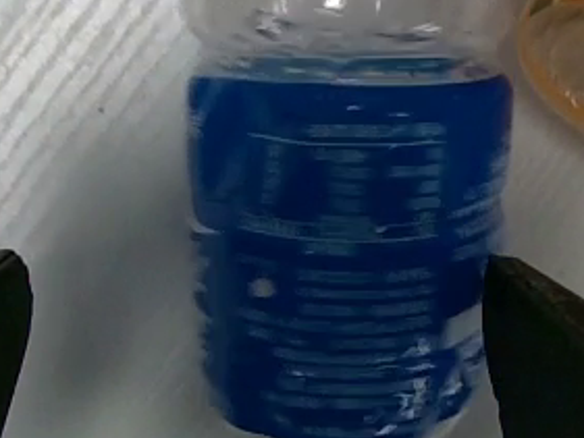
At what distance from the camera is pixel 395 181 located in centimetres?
14.1

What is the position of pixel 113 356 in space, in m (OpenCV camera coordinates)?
(-0.044, 0.033, 0.201)

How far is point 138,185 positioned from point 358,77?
7.4 cm

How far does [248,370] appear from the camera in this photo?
15.7 cm

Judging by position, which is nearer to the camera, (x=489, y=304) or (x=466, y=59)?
(x=489, y=304)

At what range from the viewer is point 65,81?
0.613 feet

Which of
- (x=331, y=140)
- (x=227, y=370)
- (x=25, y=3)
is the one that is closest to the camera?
(x=331, y=140)

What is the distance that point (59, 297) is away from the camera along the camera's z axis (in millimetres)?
196

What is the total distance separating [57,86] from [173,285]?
5.5cm

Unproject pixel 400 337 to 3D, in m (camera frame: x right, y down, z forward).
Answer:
(0.020, 0.021, 0.150)

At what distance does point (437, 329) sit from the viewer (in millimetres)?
153

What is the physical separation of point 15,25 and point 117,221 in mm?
51

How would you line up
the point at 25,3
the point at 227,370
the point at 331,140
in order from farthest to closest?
the point at 25,3
the point at 227,370
the point at 331,140

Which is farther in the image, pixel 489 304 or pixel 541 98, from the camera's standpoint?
pixel 541 98

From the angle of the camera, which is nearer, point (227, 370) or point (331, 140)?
point (331, 140)

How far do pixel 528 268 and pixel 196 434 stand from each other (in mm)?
106

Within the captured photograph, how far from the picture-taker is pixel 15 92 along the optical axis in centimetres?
18.6

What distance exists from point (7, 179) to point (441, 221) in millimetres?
103

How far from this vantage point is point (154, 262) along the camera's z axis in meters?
0.20

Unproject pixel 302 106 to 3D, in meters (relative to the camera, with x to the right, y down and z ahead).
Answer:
(0.002, -0.019, 0.139)

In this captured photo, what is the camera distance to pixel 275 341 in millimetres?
152

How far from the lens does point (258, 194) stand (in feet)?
0.48

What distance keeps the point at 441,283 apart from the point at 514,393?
0.03 metres
